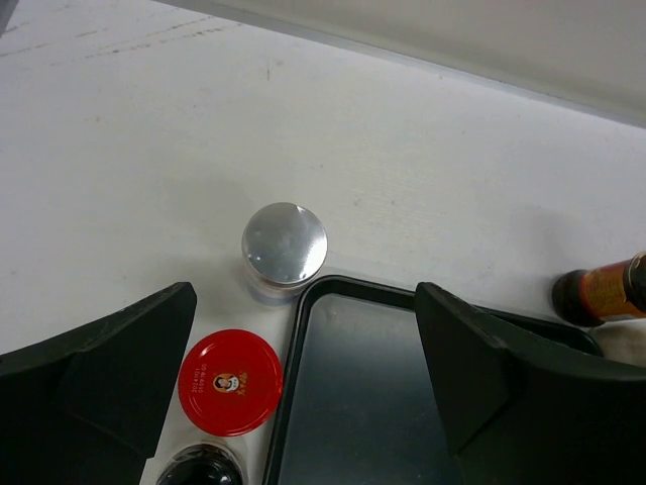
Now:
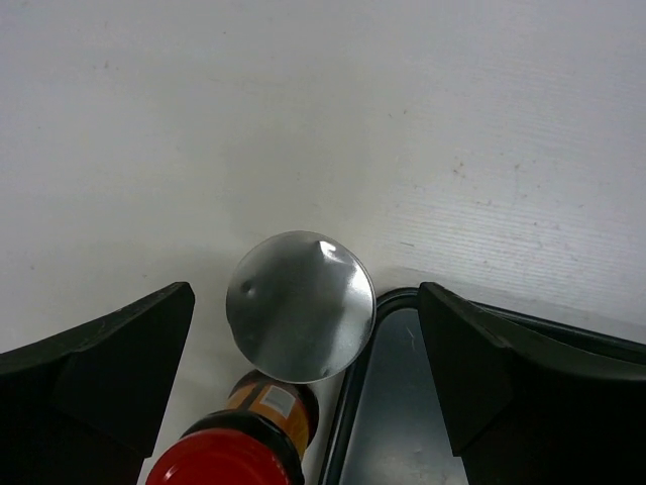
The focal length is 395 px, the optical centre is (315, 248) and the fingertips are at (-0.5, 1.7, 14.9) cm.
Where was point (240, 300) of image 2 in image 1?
[253, 237]
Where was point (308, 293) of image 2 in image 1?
[293, 233]
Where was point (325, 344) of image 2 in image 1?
[303, 261]
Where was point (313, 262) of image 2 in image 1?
[294, 216]
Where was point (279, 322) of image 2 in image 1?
[276, 249]
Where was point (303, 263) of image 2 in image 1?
[288, 217]
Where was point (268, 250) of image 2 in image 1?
[268, 210]
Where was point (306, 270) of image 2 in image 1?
[291, 220]
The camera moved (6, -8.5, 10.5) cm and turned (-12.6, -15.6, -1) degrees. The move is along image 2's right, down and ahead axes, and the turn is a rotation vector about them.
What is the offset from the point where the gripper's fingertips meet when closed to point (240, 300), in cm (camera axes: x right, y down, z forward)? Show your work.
In image 1: (253, 237)
Lens distortion: small
Without the rotation = (253, 237) rotated by (12.6, 15.6, 1) degrees = (362, 148)
Shift in y = 148 - 300 = -152 px
Pixels from centre = 148 - 248 = -100 px
Depth = (focal length * move down - pixels from centre * move ahead) / shift = (395 * (-8.5) - (-100) * 10.5) / (-152) = (-3357.5 - (-1050)) / (-152) = -2307.5 / (-152) = 15.2 cm
Right of the camera = (x - centre x) * depth / focal length = (240 - 315) * 15.2 / 395 = -2.9 cm
Down from the camera = (y - centre y) * depth / focal length = (300 - 248) * 15.2 / 395 = 2.0 cm
From the fingertips = (right, down, depth) - fingertips = (-2.9, 2.0, 15.2) - (-0.5, 1.7, 14.9) = (-2.4, 0.3, 0.3) cm
Between the fingers? maybe
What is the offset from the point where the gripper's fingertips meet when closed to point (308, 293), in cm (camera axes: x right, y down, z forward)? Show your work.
In image 1: (293, 233)
Lens distortion: small
Without the rotation = (293, 233) rotated by (12.6, 15.6, 1) degrees = (405, 142)
Shift in y = 142 - 293 = -151 px
Pixels from centre = 142 - 248 = -106 px
Depth = (focal length * move down - pixels from centre * move ahead) / shift = (395 * (-8.5) - (-106) * 10.5) / (-151) = (-3357.5 - (-1113)) / (-151) = -2244.5 / (-151) = 14.9 cm
Right of the camera = (x - centre x) * depth / focal length = (308 - 315) * 14.9 / 395 = -0.3 cm
Down from the camera = (y - centre y) * depth / focal length = (293 - 248) * 14.9 / 395 = 1.7 cm
From the fingertips = (right, down, depth) - fingertips = (-0.3, 1.7, 14.9) - (-0.5, 1.7, 14.9) = (0.2, 0.0, 0.0) cm
Between the fingers? yes
